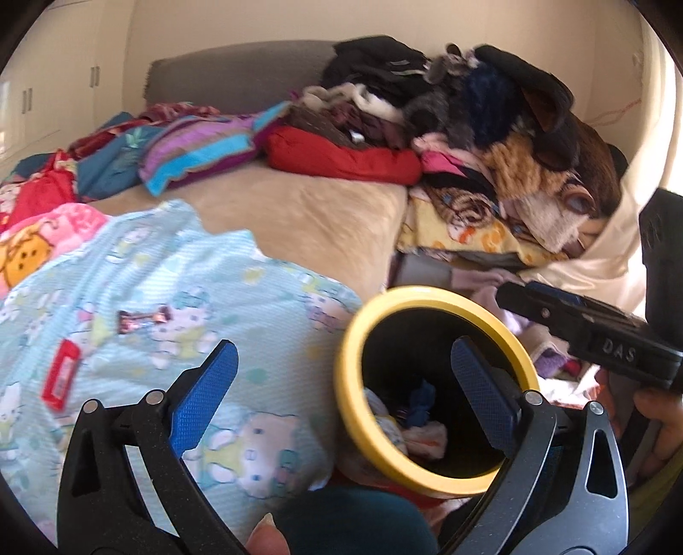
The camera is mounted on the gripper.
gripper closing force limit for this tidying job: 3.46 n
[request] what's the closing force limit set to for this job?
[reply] 3.46 n
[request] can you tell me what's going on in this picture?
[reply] a gripper is held in a messy bedroom, with a bed, a big heap of clothes, a light blue cartoon-print cloth and a yellow-rimmed bin in view.
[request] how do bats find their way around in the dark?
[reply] many bats use echolocation, making high-pitched sounds and listening for the echoes.
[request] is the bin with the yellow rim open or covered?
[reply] open, no lid on
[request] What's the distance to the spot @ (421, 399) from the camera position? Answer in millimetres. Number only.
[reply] 403
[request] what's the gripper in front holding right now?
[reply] nothing, its jaws are empty
